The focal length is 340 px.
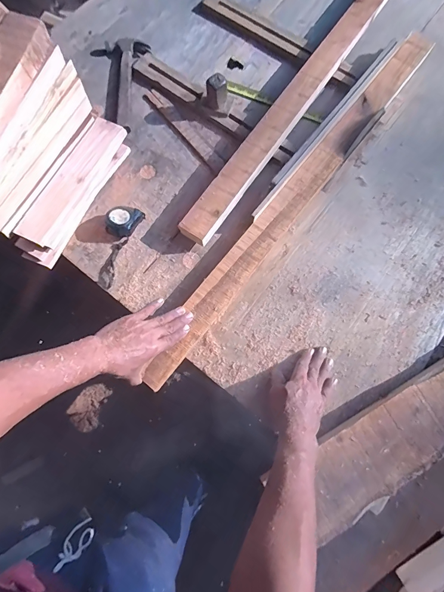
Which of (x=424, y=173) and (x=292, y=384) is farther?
(x=424, y=173)

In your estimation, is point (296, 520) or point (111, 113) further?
point (111, 113)

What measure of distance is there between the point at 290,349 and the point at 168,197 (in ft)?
1.323

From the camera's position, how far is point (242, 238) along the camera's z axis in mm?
649

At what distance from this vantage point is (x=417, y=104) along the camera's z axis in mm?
809

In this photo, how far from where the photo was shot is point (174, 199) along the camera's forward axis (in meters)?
0.714

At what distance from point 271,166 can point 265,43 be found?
0.388 m

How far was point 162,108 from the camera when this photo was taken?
78.9cm

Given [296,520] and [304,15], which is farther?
[304,15]

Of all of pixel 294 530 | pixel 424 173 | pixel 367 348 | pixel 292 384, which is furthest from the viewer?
pixel 424 173

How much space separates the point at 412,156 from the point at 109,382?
46.39 inches

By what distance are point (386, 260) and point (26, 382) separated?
65.0 cm

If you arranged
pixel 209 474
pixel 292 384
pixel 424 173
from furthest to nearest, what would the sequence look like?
pixel 209 474 → pixel 424 173 → pixel 292 384

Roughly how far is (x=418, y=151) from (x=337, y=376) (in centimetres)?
55.7

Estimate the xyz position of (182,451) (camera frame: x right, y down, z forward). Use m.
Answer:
(-0.138, 0.549, 1.188)

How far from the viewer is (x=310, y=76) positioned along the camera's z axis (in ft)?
2.494

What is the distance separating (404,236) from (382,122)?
0.296 metres

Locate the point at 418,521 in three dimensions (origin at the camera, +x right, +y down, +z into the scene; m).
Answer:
(0.381, 0.437, 0.652)

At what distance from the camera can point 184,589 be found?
970 millimetres

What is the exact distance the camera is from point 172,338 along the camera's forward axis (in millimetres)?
572

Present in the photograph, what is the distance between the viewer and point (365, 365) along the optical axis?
2.026 feet

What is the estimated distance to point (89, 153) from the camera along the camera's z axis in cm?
68.5

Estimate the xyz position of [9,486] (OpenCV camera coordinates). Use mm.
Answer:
(-730, 654, 1155)
